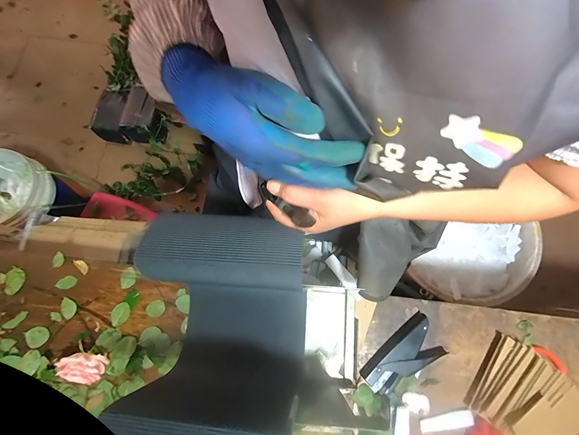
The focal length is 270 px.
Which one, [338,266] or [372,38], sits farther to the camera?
[338,266]

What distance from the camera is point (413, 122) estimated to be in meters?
0.197

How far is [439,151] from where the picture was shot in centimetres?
20.3

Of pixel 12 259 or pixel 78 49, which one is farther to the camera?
pixel 78 49

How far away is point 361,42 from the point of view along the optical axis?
0.586 ft

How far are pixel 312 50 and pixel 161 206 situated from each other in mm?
1327

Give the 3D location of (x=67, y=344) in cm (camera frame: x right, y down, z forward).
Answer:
(-38.6, 22.1, 47.8)

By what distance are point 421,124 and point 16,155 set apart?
146.4cm

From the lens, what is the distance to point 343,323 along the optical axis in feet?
1.590

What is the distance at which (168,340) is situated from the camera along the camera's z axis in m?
0.482

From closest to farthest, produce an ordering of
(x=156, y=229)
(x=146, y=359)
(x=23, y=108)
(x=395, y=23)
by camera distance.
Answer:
1. (x=395, y=23)
2. (x=156, y=229)
3. (x=146, y=359)
4. (x=23, y=108)

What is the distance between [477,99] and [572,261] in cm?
186.3

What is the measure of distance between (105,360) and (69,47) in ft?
6.048

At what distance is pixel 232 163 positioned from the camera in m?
0.495

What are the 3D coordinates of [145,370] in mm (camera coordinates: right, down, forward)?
(-246, 261, 470)

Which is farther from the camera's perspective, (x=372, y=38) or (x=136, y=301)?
(x=136, y=301)

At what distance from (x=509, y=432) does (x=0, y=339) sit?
2.758 feet

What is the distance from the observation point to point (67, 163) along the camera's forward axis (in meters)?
1.356

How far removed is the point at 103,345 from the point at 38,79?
5.807ft

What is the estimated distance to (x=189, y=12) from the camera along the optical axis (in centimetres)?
27.0

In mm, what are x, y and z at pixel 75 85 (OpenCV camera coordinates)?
(-1168, -723, 1499)

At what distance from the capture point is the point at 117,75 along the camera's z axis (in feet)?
4.586

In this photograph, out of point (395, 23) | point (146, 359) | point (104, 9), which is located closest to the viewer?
point (395, 23)
